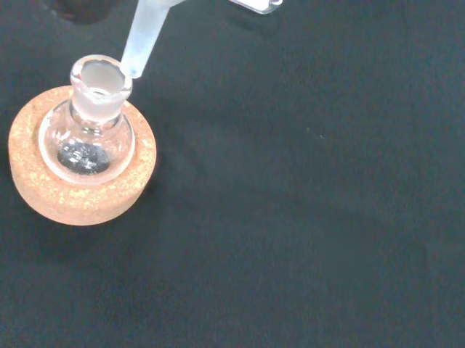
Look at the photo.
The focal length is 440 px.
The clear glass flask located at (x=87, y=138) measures 0.046 m across.
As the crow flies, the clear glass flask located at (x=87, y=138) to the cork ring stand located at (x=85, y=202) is 0.035 m.
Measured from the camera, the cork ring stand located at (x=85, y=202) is 0.240 m away.
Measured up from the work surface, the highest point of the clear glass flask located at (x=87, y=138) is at 0.088 m.
